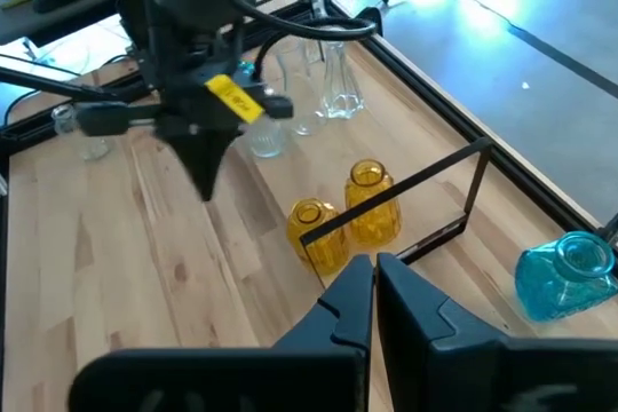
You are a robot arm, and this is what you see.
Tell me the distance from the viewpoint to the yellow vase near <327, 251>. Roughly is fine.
Looks like 40 cm.
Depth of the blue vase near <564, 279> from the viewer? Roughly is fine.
I'd estimate 34 cm.
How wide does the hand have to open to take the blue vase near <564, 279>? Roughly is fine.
7 cm wide.
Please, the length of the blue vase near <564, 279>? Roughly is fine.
10 cm or so.
